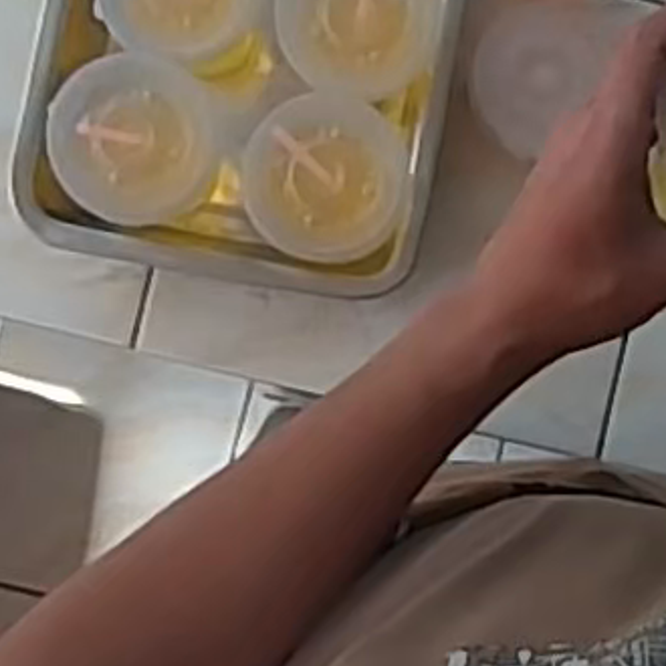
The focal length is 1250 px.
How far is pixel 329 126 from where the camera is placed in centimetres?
70.7

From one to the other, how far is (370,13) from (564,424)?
0.896ft

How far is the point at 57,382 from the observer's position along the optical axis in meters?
1.467

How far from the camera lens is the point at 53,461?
1.457 metres

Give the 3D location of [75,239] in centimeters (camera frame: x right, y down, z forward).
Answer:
(-15.0, -5.5, 77.1)

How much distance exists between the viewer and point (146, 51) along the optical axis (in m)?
0.716

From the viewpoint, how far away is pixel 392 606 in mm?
410

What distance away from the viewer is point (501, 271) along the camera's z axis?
1.575 ft

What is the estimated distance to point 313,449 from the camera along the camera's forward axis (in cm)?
46.4

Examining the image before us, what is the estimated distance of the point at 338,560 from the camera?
0.460 m

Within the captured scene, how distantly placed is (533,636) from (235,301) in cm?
45.5

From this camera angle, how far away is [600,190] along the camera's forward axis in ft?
1.555

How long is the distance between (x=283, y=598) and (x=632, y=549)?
12.6 centimetres

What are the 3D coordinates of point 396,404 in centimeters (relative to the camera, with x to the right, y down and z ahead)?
(2.4, 2.7, 47.1)

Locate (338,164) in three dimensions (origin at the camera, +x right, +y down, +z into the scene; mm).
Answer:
(4, -93, 706)
